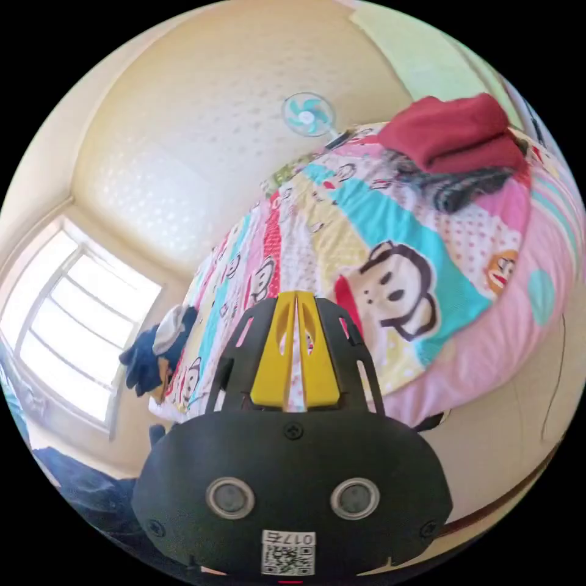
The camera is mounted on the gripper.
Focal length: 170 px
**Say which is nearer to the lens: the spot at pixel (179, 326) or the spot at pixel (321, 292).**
The spot at pixel (321, 292), I think.

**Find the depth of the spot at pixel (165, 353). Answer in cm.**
Its depth is about 79.4cm.

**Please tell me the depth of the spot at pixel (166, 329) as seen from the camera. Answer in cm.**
84.7cm, roughly.

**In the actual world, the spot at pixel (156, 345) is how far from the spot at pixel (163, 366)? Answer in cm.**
About 12.5cm, straight-line.

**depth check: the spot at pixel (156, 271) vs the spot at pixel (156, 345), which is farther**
It's the spot at pixel (156, 271).

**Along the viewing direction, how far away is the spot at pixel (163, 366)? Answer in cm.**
The camera is 76.5cm from the spot at pixel (163, 366).

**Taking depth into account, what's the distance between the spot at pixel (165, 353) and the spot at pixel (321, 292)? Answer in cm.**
They're about 96.3cm apart.

